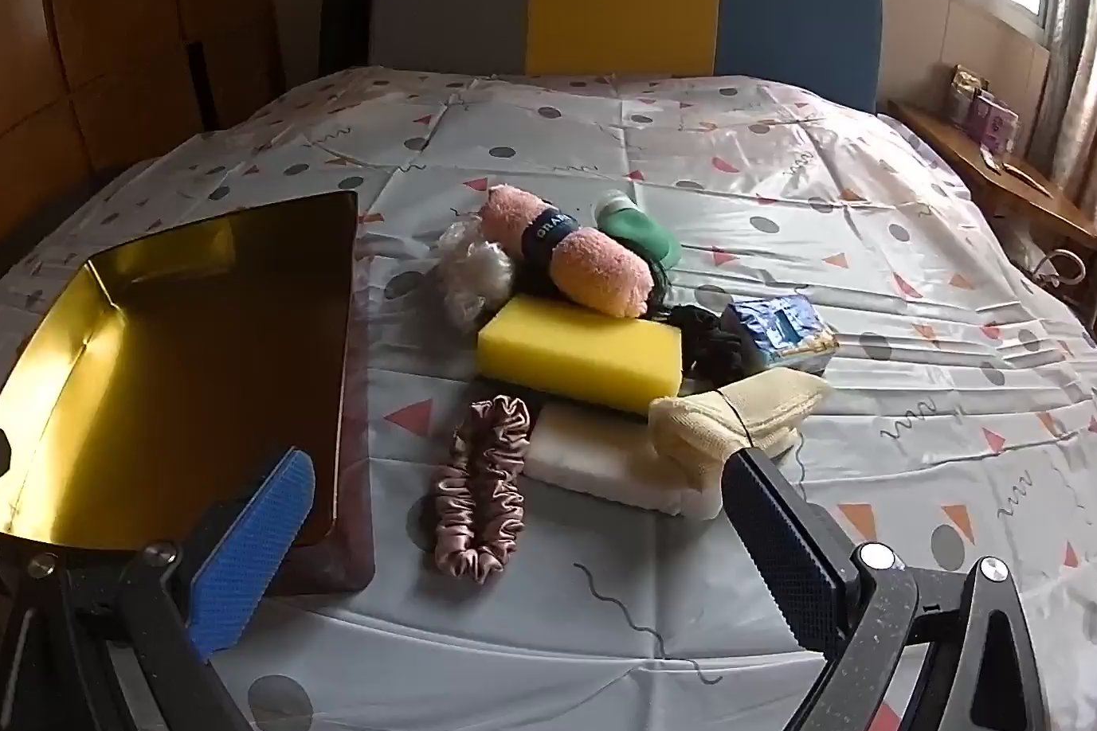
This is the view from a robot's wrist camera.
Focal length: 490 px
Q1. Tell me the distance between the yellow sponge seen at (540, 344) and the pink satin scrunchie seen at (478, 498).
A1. Taking depth into account, the yellow sponge seen at (540, 344) and the pink satin scrunchie seen at (478, 498) are 8.1 centimeters apart.

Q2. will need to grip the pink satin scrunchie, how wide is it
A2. A grasp on the pink satin scrunchie requires a jaw opening of about 3.8 centimeters.

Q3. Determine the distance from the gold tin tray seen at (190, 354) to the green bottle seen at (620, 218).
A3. The actual distance between the gold tin tray seen at (190, 354) and the green bottle seen at (620, 218) is close to 33.1 centimeters.

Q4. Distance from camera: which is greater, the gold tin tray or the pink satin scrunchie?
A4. Checking the gold tin tray against the pink satin scrunchie, the farther from the camera turns out to be the gold tin tray.

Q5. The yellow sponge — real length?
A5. The longest side of the yellow sponge is approximately 10.1 centimeters.

